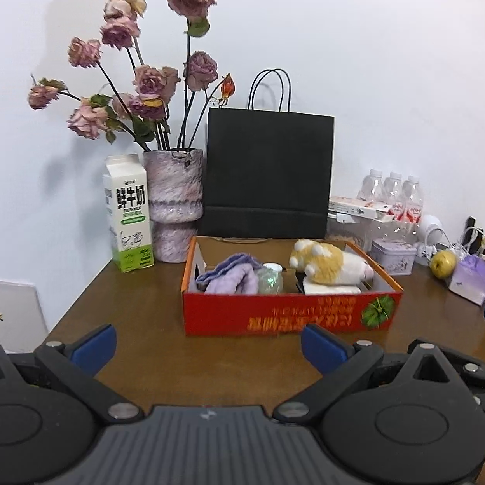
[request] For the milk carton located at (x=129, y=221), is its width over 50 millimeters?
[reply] yes
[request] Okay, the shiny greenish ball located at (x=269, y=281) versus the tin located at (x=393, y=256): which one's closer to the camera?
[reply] the shiny greenish ball
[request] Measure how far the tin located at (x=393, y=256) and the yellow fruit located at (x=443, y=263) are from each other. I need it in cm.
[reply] about 14.1 centimeters
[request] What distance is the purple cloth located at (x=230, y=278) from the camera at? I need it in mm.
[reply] about 414 millimeters
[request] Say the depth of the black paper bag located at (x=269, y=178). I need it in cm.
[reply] about 55.3 centimeters
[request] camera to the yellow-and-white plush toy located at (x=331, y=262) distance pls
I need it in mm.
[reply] about 393 millimeters
